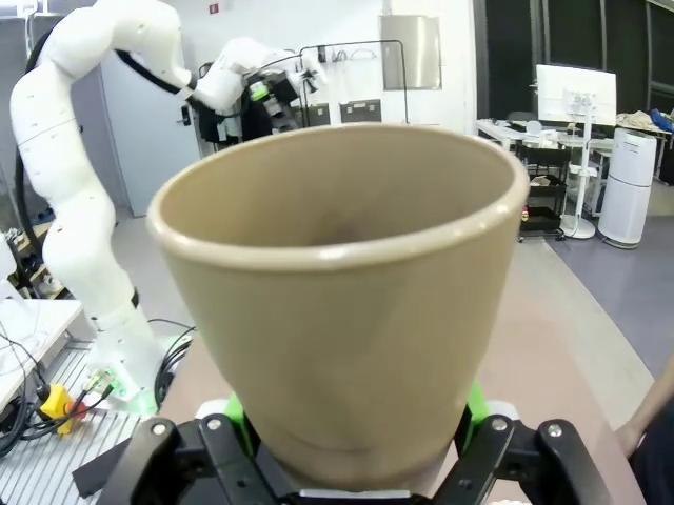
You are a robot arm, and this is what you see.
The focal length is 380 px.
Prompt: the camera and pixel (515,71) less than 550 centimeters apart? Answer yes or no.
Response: yes

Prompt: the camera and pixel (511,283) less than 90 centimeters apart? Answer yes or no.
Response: yes

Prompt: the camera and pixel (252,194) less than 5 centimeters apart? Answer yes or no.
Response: no

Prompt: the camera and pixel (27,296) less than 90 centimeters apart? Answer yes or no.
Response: no

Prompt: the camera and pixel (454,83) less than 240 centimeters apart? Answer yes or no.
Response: no

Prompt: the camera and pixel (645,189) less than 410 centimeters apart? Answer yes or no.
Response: yes

